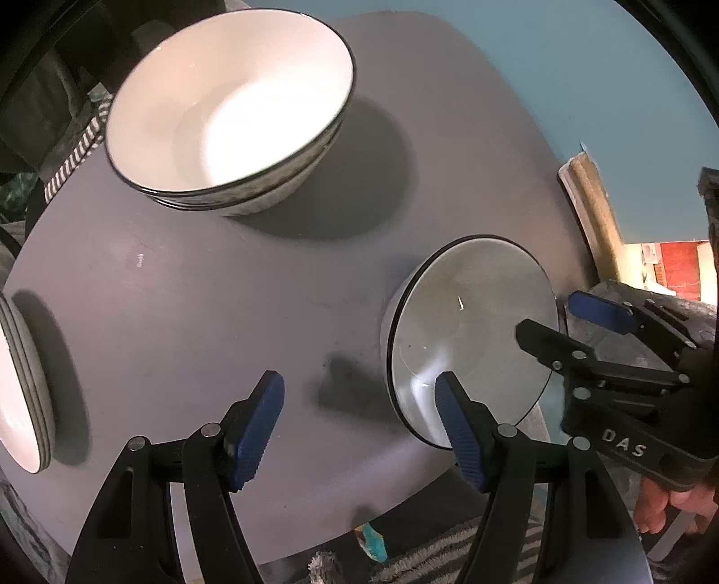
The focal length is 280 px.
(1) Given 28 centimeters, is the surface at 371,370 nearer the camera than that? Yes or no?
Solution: Yes
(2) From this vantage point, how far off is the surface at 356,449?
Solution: In camera coordinates, the surface at 356,449 has a depth of 16.7 centimeters.
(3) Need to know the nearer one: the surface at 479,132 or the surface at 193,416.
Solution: Weighing the surface at 479,132 against the surface at 193,416 for camera distance, the nearer is the surface at 193,416.
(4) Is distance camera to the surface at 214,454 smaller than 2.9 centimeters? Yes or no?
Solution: No
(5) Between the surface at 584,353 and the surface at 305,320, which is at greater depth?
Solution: For the surface at 584,353 versus the surface at 305,320, the deeper object is the surface at 305,320.
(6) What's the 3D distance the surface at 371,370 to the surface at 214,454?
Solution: Straight-line distance, the surface at 371,370 to the surface at 214,454: 11.6 centimeters.
